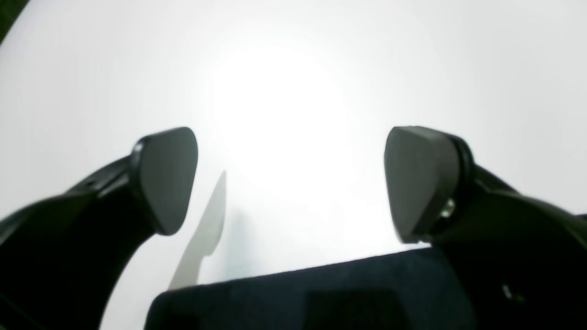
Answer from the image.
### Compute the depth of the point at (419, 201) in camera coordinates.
About 0.071 m.

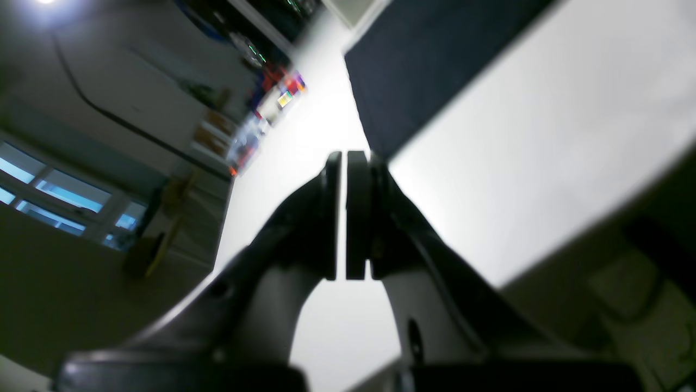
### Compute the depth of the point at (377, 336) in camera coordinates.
About 0.273 m.

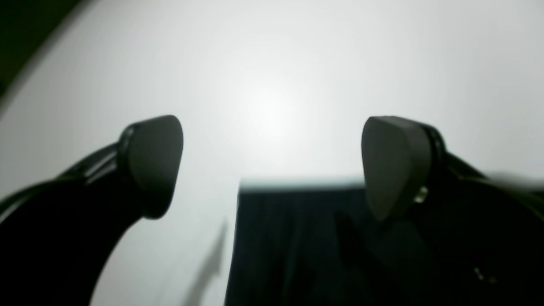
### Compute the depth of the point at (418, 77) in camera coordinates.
About 0.245 m.

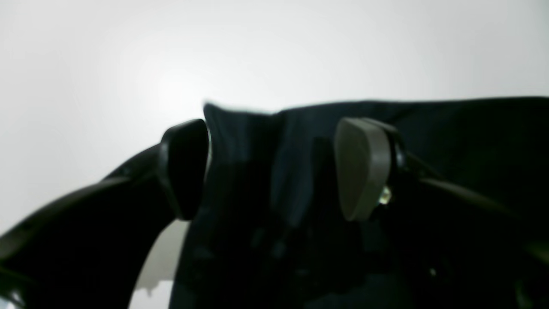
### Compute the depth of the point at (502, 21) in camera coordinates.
About 0.173 m.

